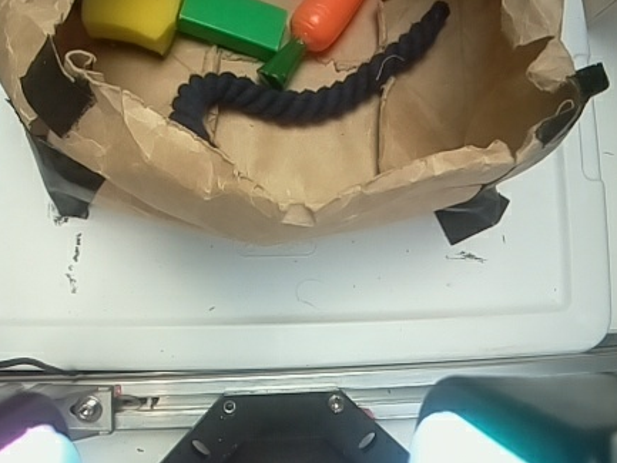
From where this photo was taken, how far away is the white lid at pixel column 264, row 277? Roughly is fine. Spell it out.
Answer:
Twenty-eight centimetres
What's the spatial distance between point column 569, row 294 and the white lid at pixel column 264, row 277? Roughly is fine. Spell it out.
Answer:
Nineteen centimetres
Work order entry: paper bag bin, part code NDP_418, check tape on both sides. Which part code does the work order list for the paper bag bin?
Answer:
The part code listed is NDP_418.
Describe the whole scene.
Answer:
A crumpled brown paper bag, held down with black tape, lies open on a white plastic surface. Inside it are a dark twisted rope, an orange toy carrot with a green top, a green block and a yellow object. Along the bottom edge are a metal rail and the dark parts of what looks like a gripper.
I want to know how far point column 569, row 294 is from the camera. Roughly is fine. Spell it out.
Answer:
Thirty-one centimetres
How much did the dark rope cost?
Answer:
Can't tell from the photo.
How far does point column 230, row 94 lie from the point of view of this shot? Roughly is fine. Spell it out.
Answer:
Twenty-seven centimetres
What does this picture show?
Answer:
It shows an open brown paper bag taped to a white surface, with a rope and several colourful objects inside, seen from above a gripper.
